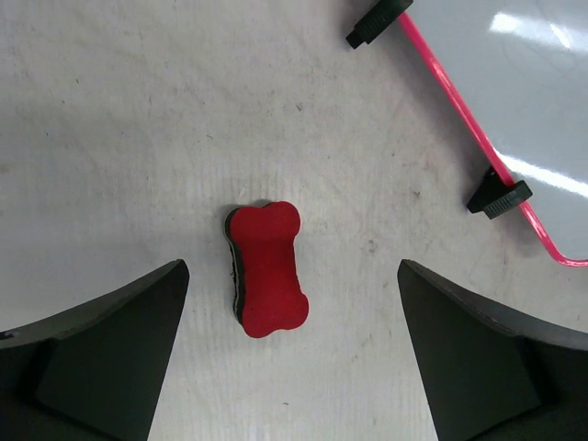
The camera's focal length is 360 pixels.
[request] Compute the depth of the spot at pixel (420, 193) in camera coordinates. Use cm. Roughly is fine. Reply in plain English.
[reply] About 25 centimeters from the camera.
[request] What is the depth value of the small red bone-shaped eraser @ (266, 268)? Use cm. Roughly is fine. Reply in plain English.
[reply] 19 centimeters or so.
[request] Tell me how far into the scene the spot at pixel (479, 36) sits, measured from the camera. Use cm. Roughly is fine. Reply in plain English.
[reply] Around 20 centimeters.
[request] how much deeper in the frame is the spot at pixel (299, 207) than the spot at pixel (120, 312)
Use cm. Roughly is fine. Reply in plain English.
[reply] 12 centimeters, approximately.
[request] Does the spot at pixel (155, 283) or the spot at pixel (354, 28) sit farther from the camera? Reply in plain English.
[reply] My answer is the spot at pixel (354, 28).
[request] what is distance of the spot at pixel (84, 340) to the camera
Use cm. Roughly is fine. Reply in plain English.
[reply] I'd estimate 8 centimeters.
